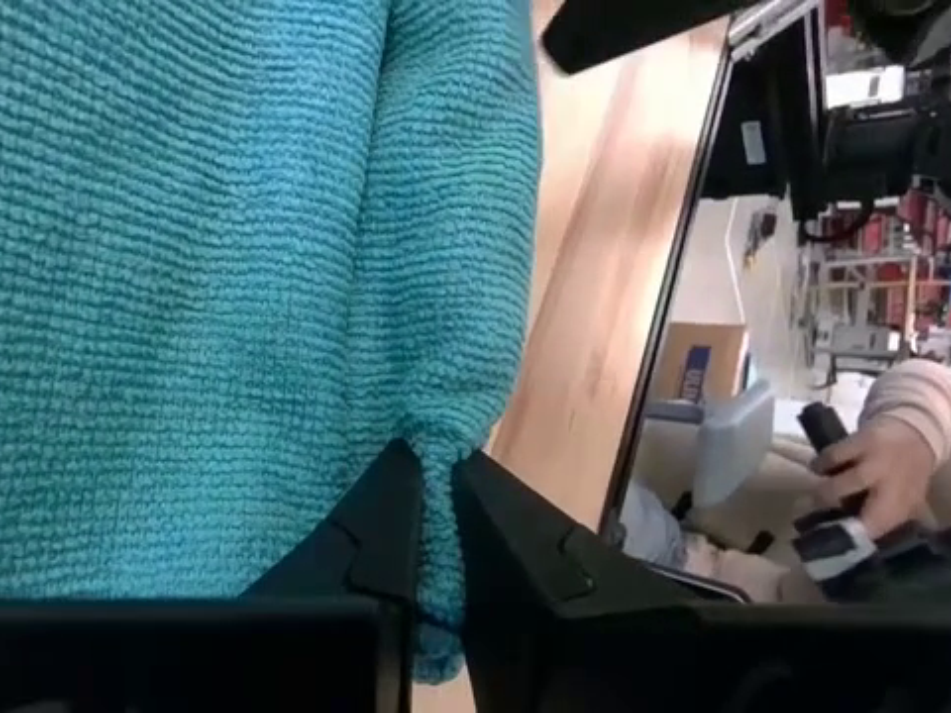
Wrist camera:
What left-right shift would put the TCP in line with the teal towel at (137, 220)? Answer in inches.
1.8 inches left.
